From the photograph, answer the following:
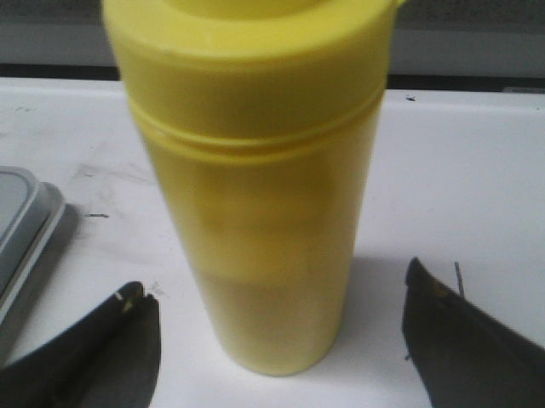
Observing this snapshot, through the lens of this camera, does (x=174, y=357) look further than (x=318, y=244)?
Yes

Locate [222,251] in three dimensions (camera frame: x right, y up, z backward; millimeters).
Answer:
(-13, -16, -119)

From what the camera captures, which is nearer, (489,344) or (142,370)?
(489,344)

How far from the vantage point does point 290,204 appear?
0.104 metres

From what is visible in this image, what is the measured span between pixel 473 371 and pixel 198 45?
0.260 ft

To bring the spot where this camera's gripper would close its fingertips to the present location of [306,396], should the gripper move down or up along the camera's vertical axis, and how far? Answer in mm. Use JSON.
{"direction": "down", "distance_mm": 58}

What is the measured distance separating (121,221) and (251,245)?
0.166 metres

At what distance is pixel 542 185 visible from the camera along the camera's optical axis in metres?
0.260

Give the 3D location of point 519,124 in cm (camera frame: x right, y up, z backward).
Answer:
(17.5, 4.9, -29.6)

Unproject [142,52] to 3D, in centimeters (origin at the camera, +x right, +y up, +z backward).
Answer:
(-2.4, 2.7, -8.0)

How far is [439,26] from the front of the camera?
10.93 inches

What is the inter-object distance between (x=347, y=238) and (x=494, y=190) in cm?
16.3

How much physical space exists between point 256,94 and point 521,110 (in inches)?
11.57

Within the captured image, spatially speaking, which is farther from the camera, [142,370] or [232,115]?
[142,370]

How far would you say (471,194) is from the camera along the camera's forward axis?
0.849ft

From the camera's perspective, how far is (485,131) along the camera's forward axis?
29.3cm

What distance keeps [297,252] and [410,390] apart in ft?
0.364

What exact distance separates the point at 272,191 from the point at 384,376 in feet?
0.445

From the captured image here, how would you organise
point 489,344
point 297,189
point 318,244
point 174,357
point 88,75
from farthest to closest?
1. point 88,75
2. point 174,357
3. point 318,244
4. point 297,189
5. point 489,344

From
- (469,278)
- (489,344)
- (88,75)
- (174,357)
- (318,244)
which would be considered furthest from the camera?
(88,75)

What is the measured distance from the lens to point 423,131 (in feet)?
0.972

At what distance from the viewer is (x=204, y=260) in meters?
0.130

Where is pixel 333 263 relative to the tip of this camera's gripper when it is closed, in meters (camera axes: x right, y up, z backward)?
(0.018, 0.009, -0.025)

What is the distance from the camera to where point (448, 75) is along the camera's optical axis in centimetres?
31.5

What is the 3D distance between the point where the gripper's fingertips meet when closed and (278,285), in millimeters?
17

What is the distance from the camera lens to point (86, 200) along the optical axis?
10.57 inches

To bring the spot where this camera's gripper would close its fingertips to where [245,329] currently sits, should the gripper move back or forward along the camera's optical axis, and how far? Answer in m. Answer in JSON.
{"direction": "forward", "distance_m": 0.045}
